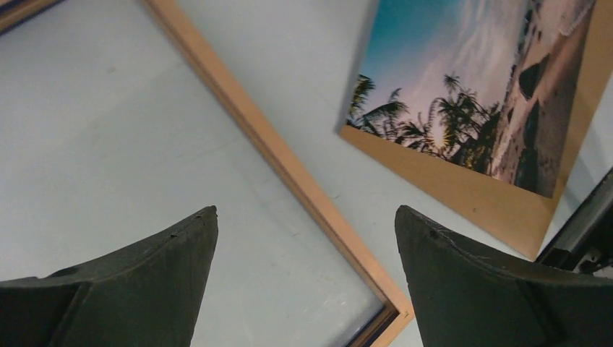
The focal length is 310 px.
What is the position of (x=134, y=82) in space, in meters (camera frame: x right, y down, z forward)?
(-0.145, -0.076, 0.257)

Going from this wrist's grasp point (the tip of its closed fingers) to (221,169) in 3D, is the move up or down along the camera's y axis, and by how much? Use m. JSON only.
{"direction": "up", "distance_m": 0.023}

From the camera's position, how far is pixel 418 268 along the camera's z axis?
0.117 metres

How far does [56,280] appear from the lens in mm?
64

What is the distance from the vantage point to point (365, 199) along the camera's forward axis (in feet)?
1.054

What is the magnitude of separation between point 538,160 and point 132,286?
1.500ft

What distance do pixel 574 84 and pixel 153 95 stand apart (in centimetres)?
50.4

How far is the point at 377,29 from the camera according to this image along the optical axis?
0.321m

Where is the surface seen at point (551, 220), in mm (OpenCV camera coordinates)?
(312, 61, 397)

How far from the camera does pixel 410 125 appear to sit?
1.091ft

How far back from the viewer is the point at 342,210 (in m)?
0.315

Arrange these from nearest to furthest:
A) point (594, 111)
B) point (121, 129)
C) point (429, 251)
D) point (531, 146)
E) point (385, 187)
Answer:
point (429, 251) < point (121, 129) < point (385, 187) < point (531, 146) < point (594, 111)

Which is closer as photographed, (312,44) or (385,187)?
(312,44)

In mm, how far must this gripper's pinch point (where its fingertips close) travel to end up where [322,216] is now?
149

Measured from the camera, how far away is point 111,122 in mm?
253

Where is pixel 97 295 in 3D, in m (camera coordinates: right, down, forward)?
(-0.045, 0.026, 0.065)

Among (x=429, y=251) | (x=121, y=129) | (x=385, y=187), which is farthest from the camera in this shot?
(x=385, y=187)

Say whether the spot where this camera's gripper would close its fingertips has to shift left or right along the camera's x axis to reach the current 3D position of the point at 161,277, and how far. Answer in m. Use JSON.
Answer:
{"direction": "left", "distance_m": 0.043}

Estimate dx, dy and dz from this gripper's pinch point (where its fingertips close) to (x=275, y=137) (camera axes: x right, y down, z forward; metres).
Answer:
(-0.028, -0.051, 0.127)

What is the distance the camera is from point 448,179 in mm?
348

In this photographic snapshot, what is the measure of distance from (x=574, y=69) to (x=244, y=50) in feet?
1.396

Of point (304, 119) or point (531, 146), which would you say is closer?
point (304, 119)

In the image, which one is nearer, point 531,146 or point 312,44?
point 312,44

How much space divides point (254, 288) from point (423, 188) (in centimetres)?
20.4

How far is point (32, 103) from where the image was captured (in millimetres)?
237

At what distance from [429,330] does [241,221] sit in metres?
0.205

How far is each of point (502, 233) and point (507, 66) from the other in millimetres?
203
